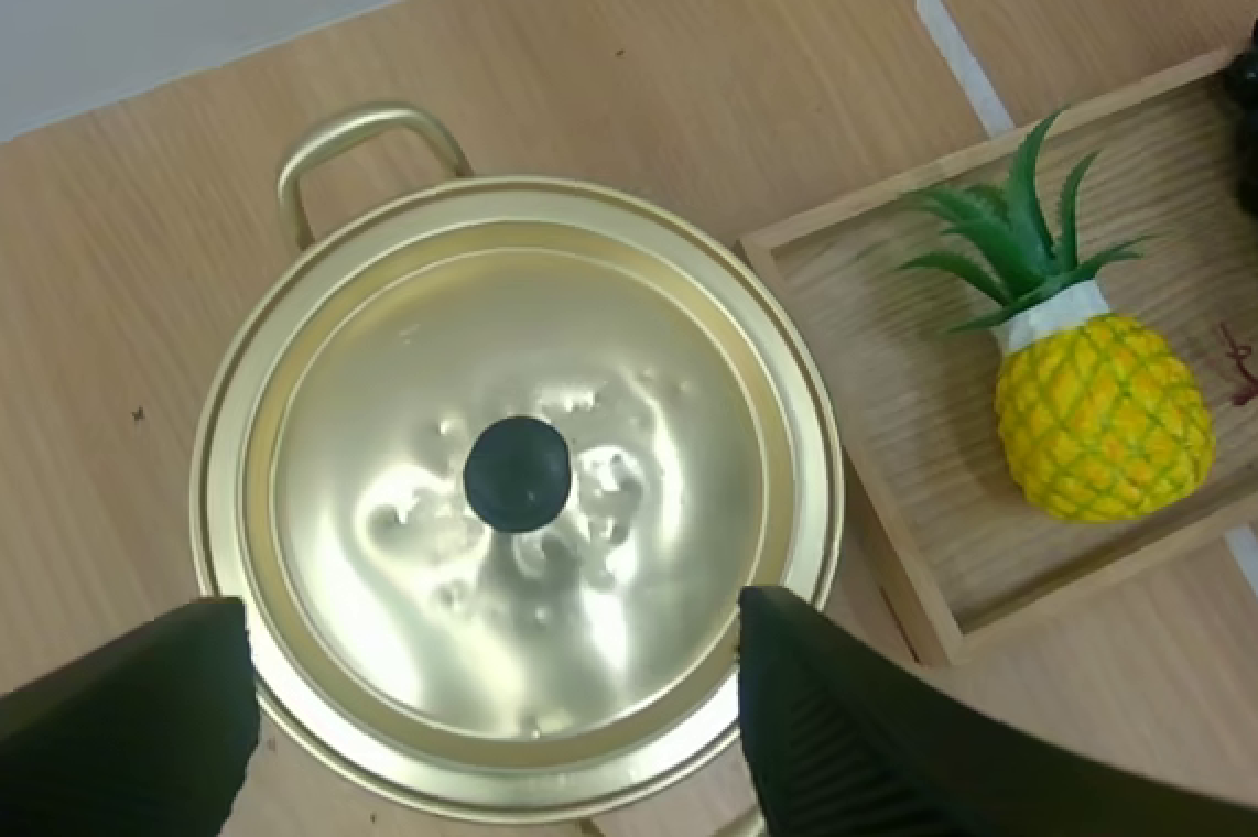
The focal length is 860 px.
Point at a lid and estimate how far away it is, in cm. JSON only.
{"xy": [516, 428], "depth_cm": 20.1}
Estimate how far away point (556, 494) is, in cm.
20.5
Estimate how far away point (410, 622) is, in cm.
22.0
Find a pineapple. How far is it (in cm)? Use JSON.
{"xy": [1102, 417], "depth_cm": 25.2}
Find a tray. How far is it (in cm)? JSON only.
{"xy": [970, 564], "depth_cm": 29.7}
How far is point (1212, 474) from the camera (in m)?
0.308
